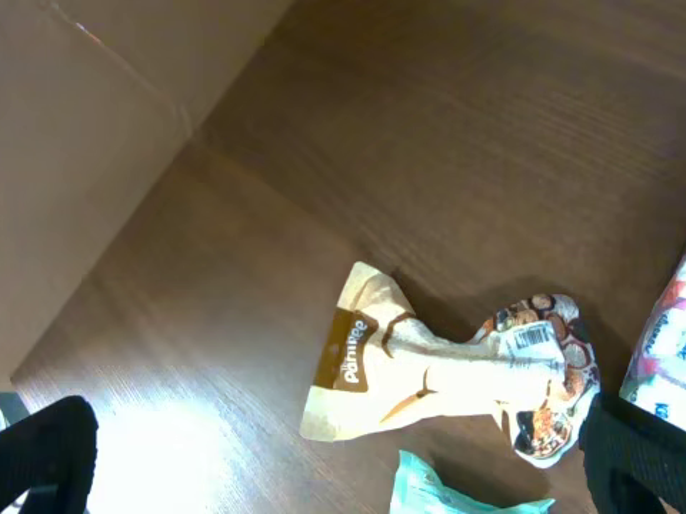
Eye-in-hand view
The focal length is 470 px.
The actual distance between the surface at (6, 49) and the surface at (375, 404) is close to 43.4 cm.
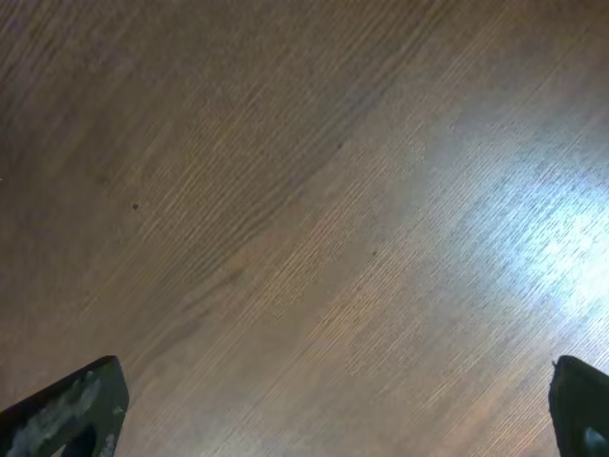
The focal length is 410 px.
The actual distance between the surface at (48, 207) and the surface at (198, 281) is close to 10.7 cm.
